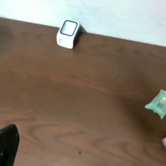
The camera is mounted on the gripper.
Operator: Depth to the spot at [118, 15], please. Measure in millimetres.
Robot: about 704 mm
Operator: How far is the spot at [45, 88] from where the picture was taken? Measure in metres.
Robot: about 0.649 m
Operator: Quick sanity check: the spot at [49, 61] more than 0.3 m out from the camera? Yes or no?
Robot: yes
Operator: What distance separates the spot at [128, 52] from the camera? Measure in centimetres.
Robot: about 75.3 cm
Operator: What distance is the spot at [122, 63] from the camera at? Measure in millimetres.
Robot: about 712 mm
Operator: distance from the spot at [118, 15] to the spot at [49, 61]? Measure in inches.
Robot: about 15.6 in
